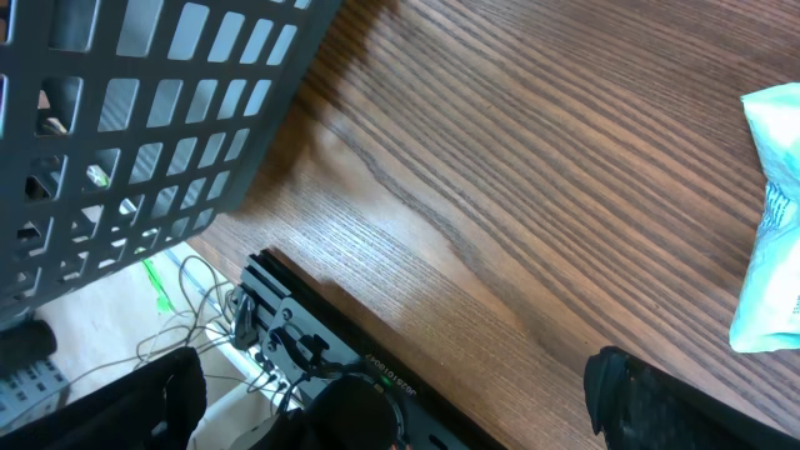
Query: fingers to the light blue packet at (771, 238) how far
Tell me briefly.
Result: Right now, the light blue packet at (771, 238) is 0.193 meters from the gripper tips.
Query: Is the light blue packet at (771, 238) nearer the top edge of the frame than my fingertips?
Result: Yes.
